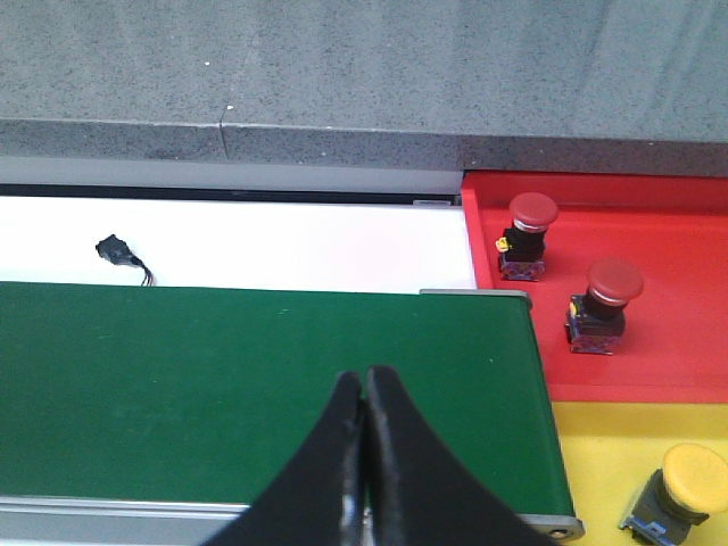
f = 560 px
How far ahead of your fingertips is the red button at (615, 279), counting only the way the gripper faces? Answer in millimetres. 261 mm
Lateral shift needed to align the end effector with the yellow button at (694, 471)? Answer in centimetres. 17.5 cm to the right
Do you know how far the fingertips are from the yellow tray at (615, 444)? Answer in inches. 13.0 in
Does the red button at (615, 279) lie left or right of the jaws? right
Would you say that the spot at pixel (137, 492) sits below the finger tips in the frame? yes
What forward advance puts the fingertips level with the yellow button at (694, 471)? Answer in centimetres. 13.9 cm
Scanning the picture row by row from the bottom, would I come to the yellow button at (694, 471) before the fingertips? yes
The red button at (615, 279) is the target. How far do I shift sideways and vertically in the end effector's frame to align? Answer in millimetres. 177 mm to the right, 79 mm down
